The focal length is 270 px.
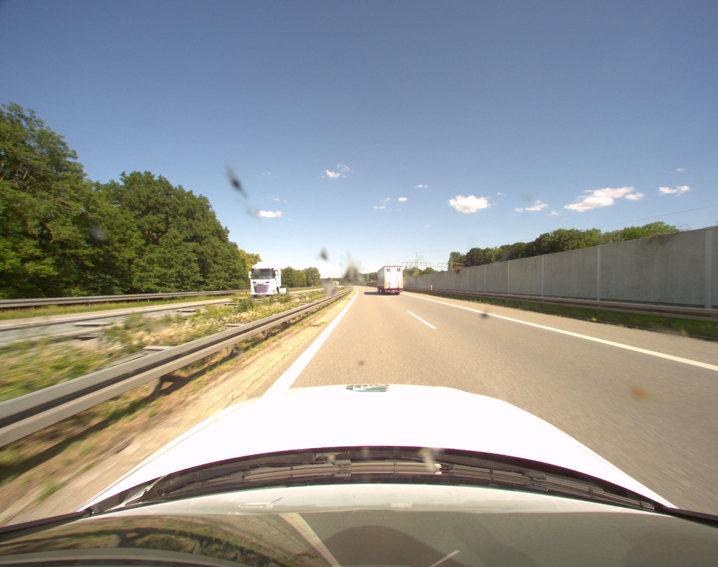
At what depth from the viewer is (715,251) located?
830 cm

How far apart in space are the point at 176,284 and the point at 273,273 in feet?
72.4

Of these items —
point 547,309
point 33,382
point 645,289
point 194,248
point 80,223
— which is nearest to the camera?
point 33,382

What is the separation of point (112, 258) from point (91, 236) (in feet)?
18.2

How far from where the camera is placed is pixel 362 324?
1045cm

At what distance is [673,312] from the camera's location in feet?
25.2

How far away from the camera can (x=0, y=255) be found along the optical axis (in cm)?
2609

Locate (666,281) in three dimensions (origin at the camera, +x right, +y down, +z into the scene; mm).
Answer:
(11294, -87, 9657)

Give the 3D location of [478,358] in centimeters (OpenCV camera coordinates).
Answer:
(243, 150, 542)

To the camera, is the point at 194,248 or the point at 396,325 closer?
the point at 396,325

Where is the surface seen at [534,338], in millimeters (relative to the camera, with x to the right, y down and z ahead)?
(4838, 1479, 7330)

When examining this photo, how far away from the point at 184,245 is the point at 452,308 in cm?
4452

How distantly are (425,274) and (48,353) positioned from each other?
4751 cm

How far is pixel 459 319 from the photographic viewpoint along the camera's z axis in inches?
454

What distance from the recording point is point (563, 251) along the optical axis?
578 inches

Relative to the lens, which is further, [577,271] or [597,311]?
[577,271]

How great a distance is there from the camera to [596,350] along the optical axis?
19.3 feet

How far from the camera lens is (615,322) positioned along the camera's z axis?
968 centimetres

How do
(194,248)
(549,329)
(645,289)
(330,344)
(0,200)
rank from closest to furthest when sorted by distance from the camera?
1. (330,344)
2. (549,329)
3. (645,289)
4. (0,200)
5. (194,248)

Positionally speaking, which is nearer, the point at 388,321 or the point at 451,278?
the point at 388,321

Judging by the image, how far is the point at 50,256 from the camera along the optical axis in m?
36.9

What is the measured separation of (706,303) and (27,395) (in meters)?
15.3

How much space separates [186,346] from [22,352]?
1.36m
